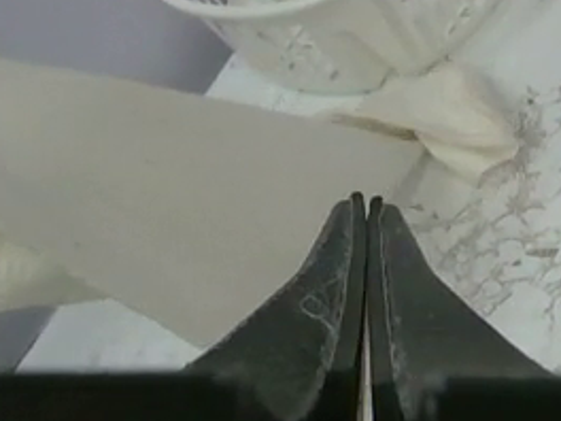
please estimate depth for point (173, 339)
797 mm
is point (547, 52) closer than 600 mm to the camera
No
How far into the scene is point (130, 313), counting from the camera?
844 mm
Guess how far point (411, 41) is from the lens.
766 mm
